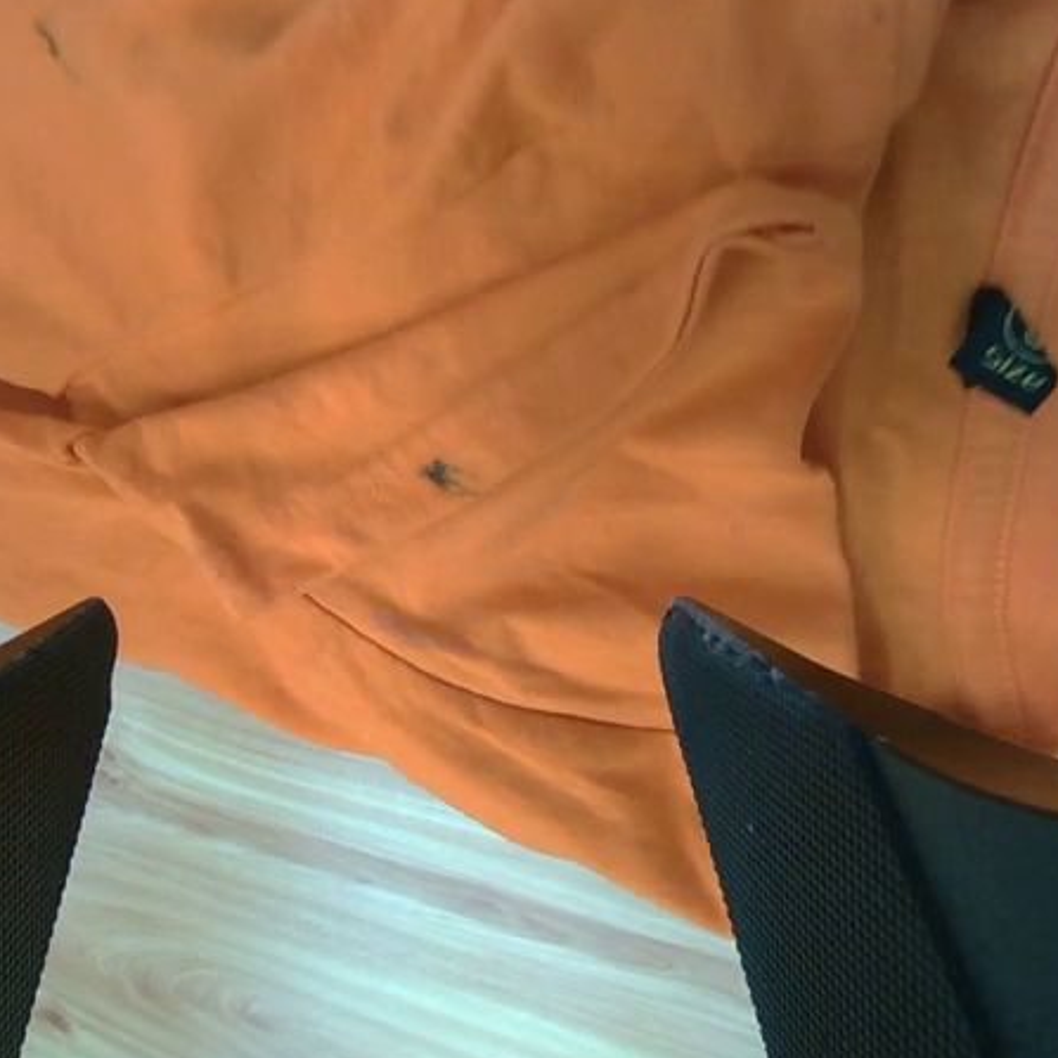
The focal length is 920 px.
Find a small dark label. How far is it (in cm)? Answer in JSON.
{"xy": [1004, 351], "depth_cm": 15.4}
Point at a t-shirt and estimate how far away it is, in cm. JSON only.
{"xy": [431, 360], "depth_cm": 19.6}
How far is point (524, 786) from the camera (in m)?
0.214
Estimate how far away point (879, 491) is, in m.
0.177
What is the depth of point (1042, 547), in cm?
16.9
